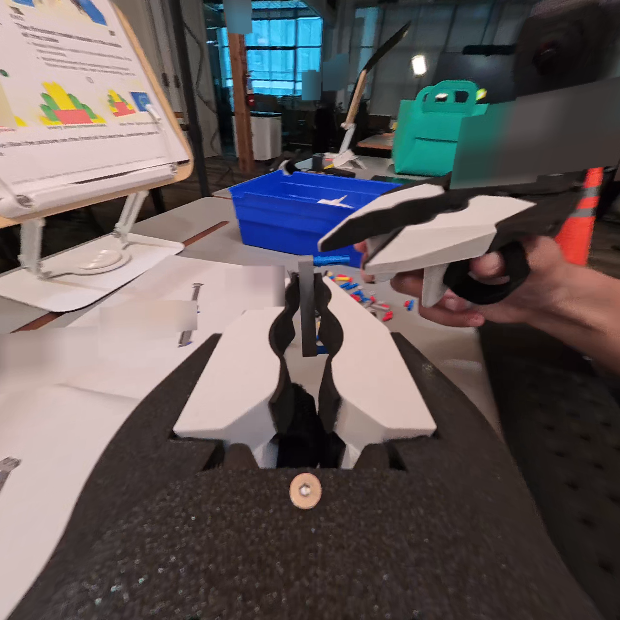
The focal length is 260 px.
Which is farther from the spot the photo was taken from, pixel (346,126) or the instruction stand at pixel (84,100)? Use a full sentence. Answer: Comparing pixel (346,126) with the instruction stand at pixel (84,100), the object at greater depth is pixel (346,126).
Which is farther from the spot the photo was taken from, the blue bin at pixel (285,231) or the grey flat beam at pixel (308,312)? Use a full sentence. Answer: Comparing the blue bin at pixel (285,231) with the grey flat beam at pixel (308,312), the object at greater depth is the blue bin.
Which is farther from the spot the photo was taken from, pixel (92,162) or the blue pin at pixel (330,260)? Use a full sentence. Answer: Comparing pixel (92,162) with the blue pin at pixel (330,260), the object at greater depth is pixel (92,162).
Which is farther from the spot the photo was taken from, pixel (147,209) or pixel (458,428)? Use a full sentence. Answer: Comparing pixel (147,209) with pixel (458,428), the object at greater depth is pixel (147,209).
Which is farther from the spot the photo was taken from, pixel (98,563) or pixel (356,341)? Use a full sentence. Answer: Comparing pixel (98,563) with pixel (356,341), the object at greater depth is pixel (356,341).
From where this photo was taken, how far away is pixel (561,372)? Use a full sentence. Answer: The estimated depth of pixel (561,372) from the camera is 26.0 centimeters.
How far are pixel (458,428) and the blue bin at pixel (285,231) from each other? Use a full sentence. Answer: As the crow flies, pixel (458,428) to the blue bin at pixel (285,231) is 43.7 centimeters.
Roughly how far is the blue pin at pixel (330,260) from pixel (147,209) in the actual scene? Use a full sentence. Answer: Measured in 3D, the distance from the blue pin at pixel (330,260) to pixel (147,209) is 313.0 centimeters.
